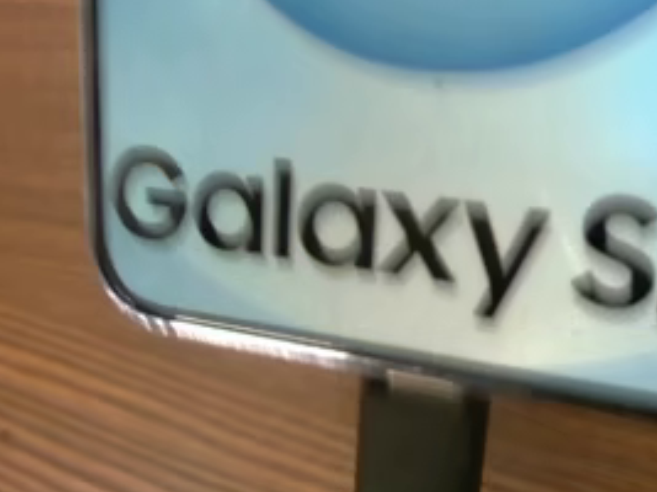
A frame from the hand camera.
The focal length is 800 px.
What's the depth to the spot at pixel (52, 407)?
Its depth is about 30.9cm.
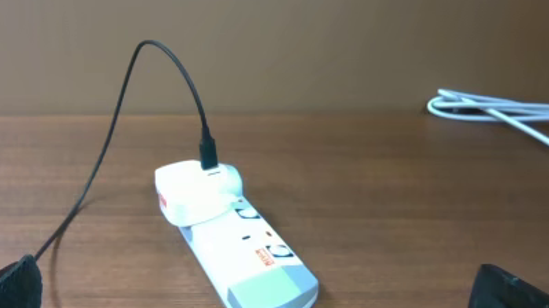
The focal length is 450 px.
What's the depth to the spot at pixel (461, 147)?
Its depth is about 57.2cm.
